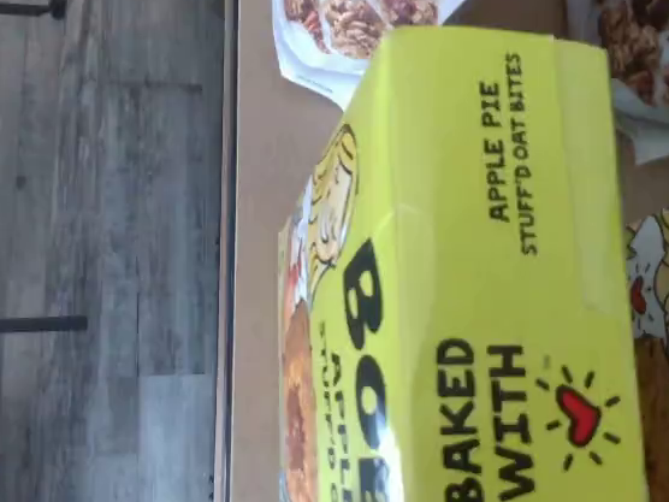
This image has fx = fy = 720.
The top shelf located at <264, 275> appears at a camera distance of 28.3cm.
Subtracting the depth of the surface at <433, 246> from that of the surface at <497, 22> gives 20.7cm.
Seen from the camera, the surface at <394, 83> lies at a depth of 13.8cm.
The distance between the lens and the green box located at <475, 323> is 13.0cm.
The camera is separated from the surface at <564, 464> by 12.6cm.
Of the surface at <419, 356> and the surface at <277, 166>, the one in front from the camera's view is the surface at <419, 356>.
Measured from the camera, the surface at <567, 88> is 14.0cm away.
The distance from the green box located at <475, 323> to the top shelf located at <264, 275> is 16.2cm.
